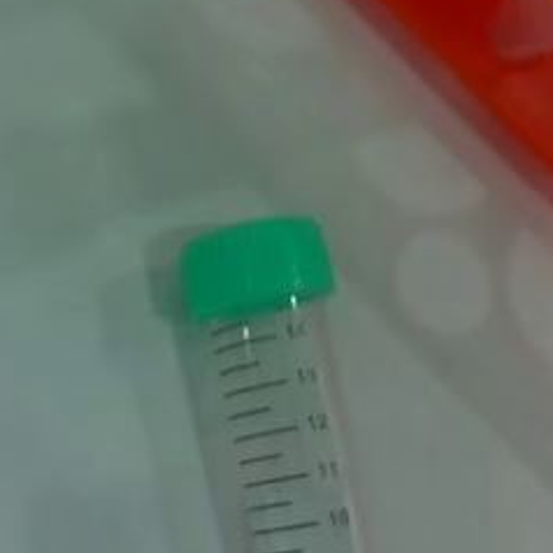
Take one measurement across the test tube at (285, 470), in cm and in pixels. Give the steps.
Physical size ≈ 1.7 cm
Edges: (212, 481), (346, 462)
Apparent size = √((346 - 212)² + (481 - 462)²) = 135 px
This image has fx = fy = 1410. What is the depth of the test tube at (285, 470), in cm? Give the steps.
Distance from the camera = focal length · physical size / apparent size = 1410 · 1.7 / 135 = 17.8 cm
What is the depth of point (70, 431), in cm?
17.7
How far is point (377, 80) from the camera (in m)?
0.205
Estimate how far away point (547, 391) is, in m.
0.198
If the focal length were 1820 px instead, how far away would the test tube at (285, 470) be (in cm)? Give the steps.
Distance from the camera = focal length · physical size / apparent size = 1820 · 1.7 / 135 = 22.9 cm
